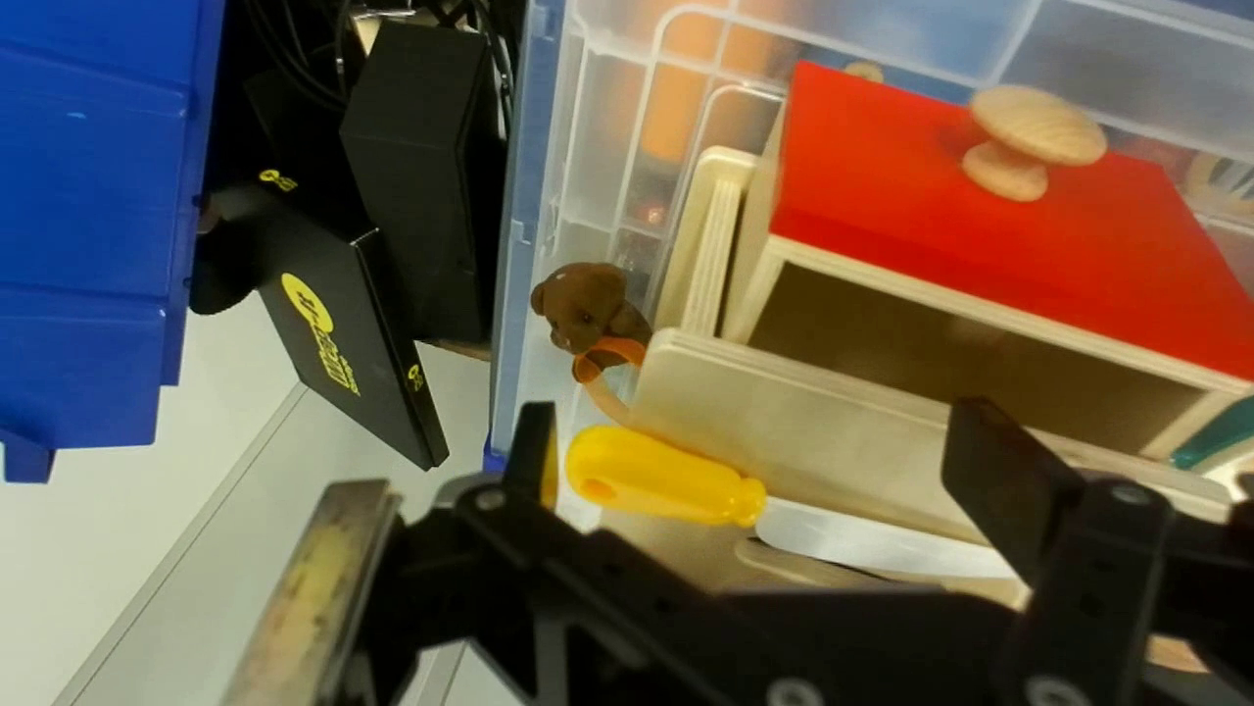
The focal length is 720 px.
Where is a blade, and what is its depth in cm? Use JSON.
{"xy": [807, 530], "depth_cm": 20.7}
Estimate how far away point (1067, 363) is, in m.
0.169
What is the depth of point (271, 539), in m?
1.106
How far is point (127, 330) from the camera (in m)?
0.389
